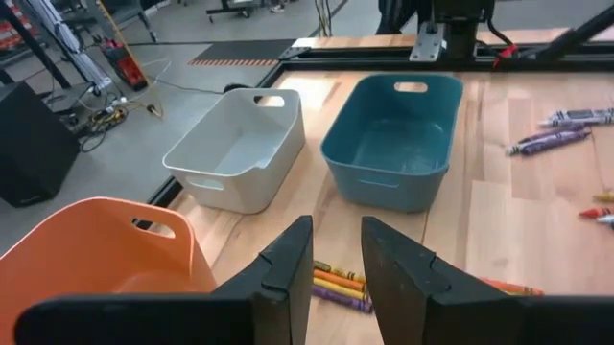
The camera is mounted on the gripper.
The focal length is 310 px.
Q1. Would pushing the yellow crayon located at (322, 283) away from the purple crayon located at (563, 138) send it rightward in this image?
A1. no

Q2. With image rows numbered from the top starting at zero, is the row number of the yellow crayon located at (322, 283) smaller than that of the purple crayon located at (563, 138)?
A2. no

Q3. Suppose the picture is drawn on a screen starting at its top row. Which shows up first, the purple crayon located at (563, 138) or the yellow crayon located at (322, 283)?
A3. the purple crayon

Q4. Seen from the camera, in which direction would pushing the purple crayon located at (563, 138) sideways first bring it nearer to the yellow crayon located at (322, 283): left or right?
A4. left

